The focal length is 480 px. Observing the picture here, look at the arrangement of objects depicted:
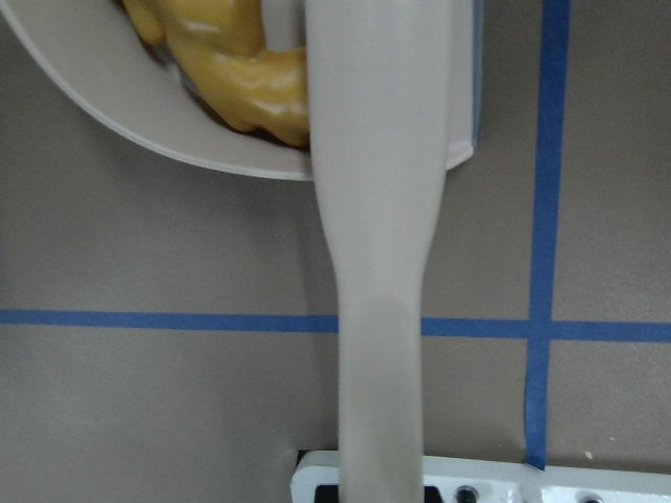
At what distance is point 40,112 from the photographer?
24.8 centimetres

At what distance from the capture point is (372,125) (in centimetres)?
11.9

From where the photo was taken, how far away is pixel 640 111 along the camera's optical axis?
7.48 inches

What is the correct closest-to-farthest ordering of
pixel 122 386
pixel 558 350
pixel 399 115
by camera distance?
1. pixel 399 115
2. pixel 558 350
3. pixel 122 386

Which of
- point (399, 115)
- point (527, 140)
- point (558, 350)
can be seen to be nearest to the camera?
point (399, 115)

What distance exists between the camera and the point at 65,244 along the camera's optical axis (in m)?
0.274

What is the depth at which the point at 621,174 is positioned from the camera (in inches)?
7.85

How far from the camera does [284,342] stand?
26.4 cm

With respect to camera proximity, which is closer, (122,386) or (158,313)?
(158,313)

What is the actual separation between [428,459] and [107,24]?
10.36 inches

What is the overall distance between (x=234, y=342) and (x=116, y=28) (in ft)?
0.538

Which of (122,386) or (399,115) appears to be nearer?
(399,115)

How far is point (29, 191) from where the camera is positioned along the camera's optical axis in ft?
0.875

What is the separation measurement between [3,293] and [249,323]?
16.1cm

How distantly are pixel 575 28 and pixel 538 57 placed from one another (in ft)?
0.051

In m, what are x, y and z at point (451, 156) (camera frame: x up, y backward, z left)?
(0.039, -0.205, -0.048)

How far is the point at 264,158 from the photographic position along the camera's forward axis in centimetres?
19.2

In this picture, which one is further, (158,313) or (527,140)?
(158,313)

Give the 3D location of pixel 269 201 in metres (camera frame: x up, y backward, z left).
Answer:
(0.024, -0.238, 0.033)

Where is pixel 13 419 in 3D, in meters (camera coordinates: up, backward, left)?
(-0.118, -0.335, 0.225)

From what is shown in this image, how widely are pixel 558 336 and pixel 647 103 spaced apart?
108 millimetres

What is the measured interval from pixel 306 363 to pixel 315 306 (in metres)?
0.035

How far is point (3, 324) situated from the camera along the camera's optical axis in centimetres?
30.6
